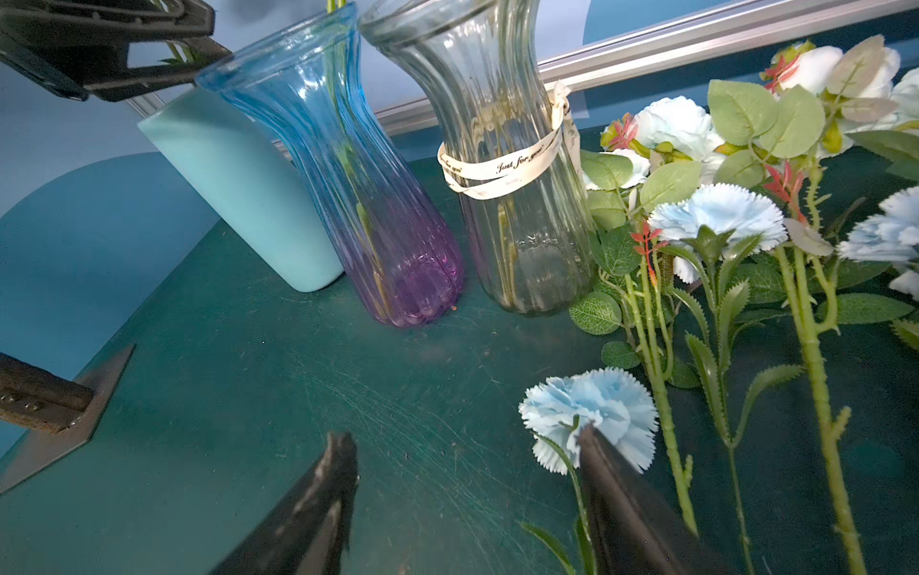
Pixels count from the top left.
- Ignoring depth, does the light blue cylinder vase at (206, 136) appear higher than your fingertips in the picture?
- Yes.
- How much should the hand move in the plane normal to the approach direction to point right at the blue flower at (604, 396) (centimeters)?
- It's 7.7 cm to the right and 4.5 cm down in the gripper's frame.
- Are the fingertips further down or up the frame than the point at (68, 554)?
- The fingertips are further up in the frame.
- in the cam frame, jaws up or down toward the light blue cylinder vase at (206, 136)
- Up, in the camera frame.
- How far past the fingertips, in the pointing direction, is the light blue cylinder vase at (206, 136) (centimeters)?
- 24.3 cm ahead.
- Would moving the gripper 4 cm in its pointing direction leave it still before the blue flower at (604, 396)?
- Yes.
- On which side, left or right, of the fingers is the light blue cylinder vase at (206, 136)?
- Left, no doubt.
